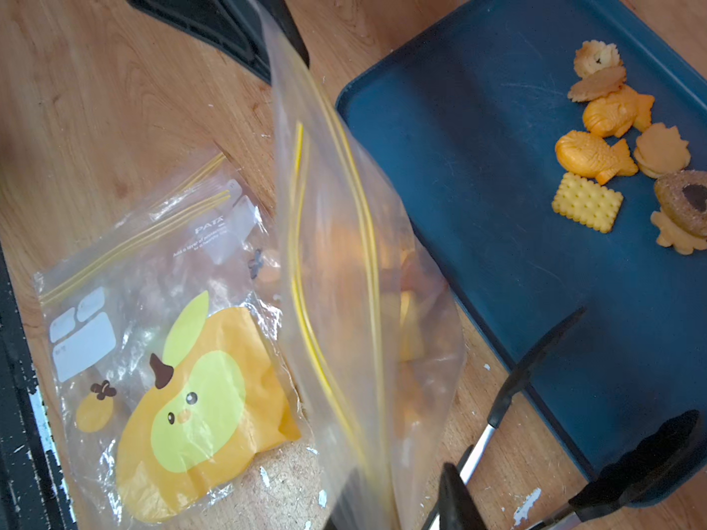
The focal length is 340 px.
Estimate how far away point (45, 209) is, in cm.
30.9
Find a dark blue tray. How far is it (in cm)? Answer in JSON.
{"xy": [706, 331], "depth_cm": 24.8}
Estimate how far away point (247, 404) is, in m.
0.221
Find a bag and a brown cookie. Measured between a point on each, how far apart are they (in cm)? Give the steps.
Bag: at (172, 381), depth ≈ 22.8 cm
Brown cookie: at (696, 194), depth ≈ 24.4 cm
Gap across the image ≈ 39.0 cm
Depth gap = 24.4 - 22.8 = 1.6 cm
Total distance = √(gap across the image² + depth gap²) = √(39.0² + 1.6²) = 39.0 cm
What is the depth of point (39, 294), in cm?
28.0
